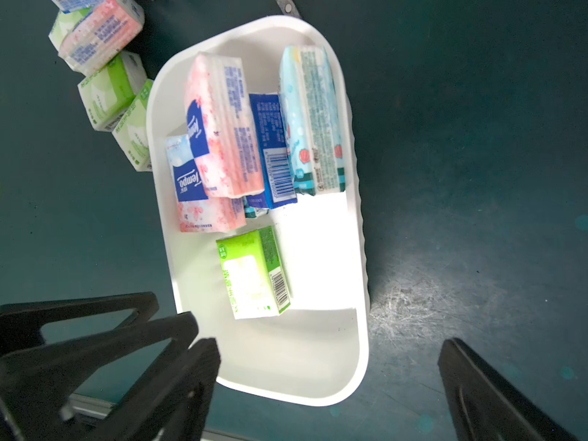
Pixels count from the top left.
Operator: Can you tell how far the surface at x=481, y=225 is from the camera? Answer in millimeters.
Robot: about 173 mm
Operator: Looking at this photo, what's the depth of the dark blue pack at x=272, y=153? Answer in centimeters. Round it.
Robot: about 18 cm
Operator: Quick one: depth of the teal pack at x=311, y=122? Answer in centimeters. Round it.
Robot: about 14 cm
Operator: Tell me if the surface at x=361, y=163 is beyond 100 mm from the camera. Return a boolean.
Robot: true
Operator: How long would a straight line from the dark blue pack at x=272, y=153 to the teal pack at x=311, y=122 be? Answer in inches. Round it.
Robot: about 2 in
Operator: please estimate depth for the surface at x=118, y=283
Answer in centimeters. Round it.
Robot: about 38 cm
